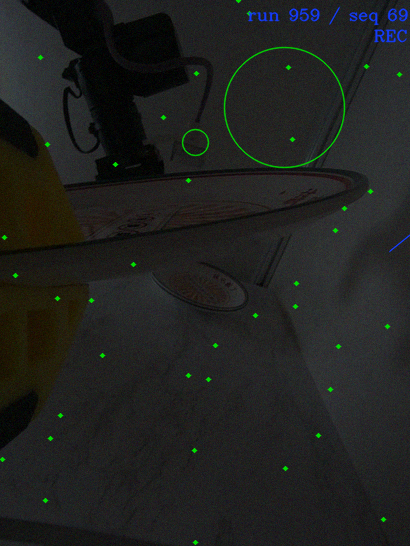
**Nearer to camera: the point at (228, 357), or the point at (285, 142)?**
point at (228, 357)

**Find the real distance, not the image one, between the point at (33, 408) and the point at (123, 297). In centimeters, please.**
51.4

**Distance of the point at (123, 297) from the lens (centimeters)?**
56.6

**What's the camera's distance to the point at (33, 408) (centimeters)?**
6.2

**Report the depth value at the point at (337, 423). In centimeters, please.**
44.2

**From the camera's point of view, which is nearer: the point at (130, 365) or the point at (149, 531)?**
point at (149, 531)

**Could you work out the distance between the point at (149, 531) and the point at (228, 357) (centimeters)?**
26.6

